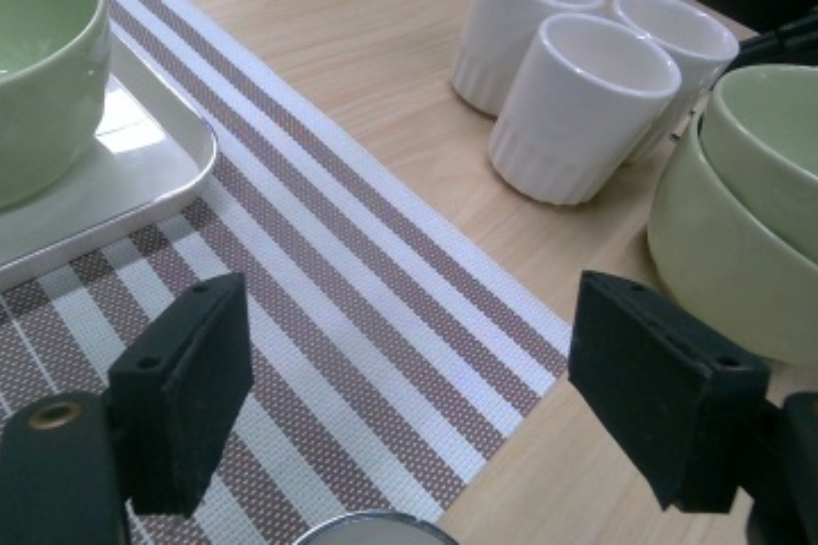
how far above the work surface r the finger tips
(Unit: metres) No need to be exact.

Around 0.07 m

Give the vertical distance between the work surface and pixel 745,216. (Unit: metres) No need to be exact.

Around 0.06 m

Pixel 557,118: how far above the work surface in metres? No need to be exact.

Around 0.05 m

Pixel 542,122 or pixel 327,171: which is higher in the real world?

Pixel 542,122

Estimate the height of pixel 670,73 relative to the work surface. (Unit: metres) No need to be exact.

Around 0.07 m

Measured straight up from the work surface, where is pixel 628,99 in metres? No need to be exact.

Around 0.07 m

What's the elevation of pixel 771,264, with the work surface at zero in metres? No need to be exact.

Around 0.06 m

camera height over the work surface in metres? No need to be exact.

Around 0.16 m

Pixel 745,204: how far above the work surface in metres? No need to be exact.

Around 0.06 m

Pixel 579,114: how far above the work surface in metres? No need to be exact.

Around 0.05 m

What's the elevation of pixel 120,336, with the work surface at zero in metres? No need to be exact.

Around 0.00 m

